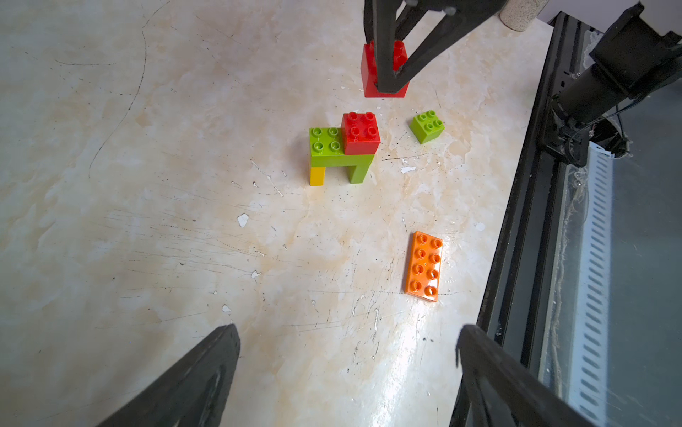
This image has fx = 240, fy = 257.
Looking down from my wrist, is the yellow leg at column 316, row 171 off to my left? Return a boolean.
true
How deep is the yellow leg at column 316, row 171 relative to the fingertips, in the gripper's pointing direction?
0.178 metres
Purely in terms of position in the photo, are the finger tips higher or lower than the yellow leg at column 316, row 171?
lower
